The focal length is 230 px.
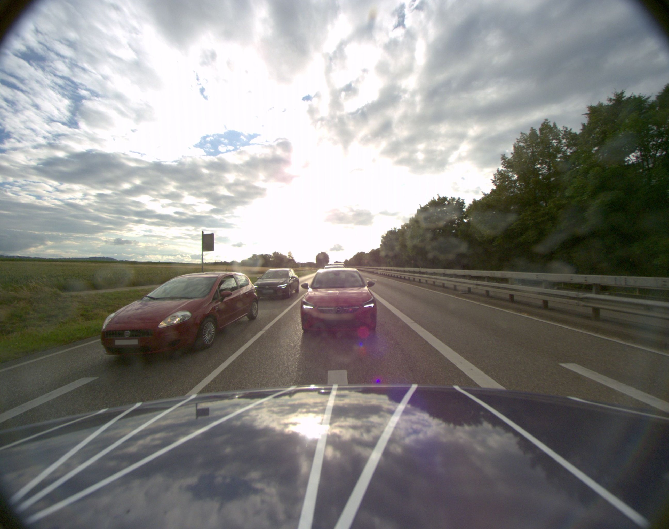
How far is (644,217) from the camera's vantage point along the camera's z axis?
49.3ft

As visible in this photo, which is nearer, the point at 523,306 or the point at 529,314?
the point at 529,314

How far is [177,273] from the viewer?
24.7 meters

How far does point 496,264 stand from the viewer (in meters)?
26.8

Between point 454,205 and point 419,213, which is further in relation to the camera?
point 419,213

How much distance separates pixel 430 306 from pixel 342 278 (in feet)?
14.3

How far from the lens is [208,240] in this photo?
1327 cm

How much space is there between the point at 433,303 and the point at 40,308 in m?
14.5

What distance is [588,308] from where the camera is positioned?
17.5 ft

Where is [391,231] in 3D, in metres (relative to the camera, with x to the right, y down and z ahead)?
(17.06, -10.93, 71.79)

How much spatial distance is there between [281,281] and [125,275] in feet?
49.9

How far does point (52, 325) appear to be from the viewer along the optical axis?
305 inches

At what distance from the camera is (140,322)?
3.97 meters

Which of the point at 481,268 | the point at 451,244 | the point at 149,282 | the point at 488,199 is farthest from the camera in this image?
the point at 451,244

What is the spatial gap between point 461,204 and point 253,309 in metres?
41.4

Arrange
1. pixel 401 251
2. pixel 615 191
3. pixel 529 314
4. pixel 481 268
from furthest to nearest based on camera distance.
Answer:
pixel 401 251 > pixel 481 268 > pixel 615 191 > pixel 529 314

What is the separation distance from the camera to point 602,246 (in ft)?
50.8

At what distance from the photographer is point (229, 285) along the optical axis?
5.97m

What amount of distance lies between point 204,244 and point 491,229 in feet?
81.1

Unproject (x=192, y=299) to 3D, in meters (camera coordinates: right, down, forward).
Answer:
(-3.57, 0.80, 5.85)

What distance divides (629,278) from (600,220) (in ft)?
15.9

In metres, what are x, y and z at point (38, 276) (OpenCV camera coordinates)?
(-17.53, 0.57, 13.85)

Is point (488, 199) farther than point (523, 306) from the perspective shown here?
Yes
